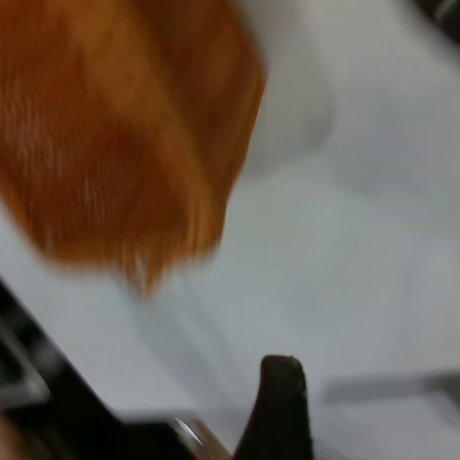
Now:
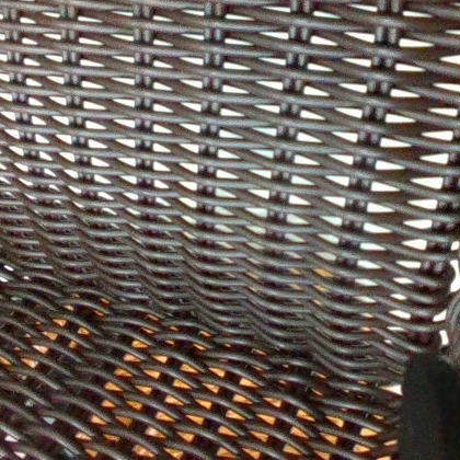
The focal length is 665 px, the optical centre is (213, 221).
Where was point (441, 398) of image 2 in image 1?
on the gripper
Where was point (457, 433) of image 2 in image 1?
on the gripper
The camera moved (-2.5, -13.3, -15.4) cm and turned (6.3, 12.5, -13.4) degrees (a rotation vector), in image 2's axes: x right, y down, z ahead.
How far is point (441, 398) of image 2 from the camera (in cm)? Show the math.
Match in image 1: it moves with the camera, so can't triangulate
Depth ~ 10.5 cm
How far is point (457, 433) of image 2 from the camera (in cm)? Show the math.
Match in image 1: it moves with the camera, so can't triangulate
Depth ~ 9.7 cm
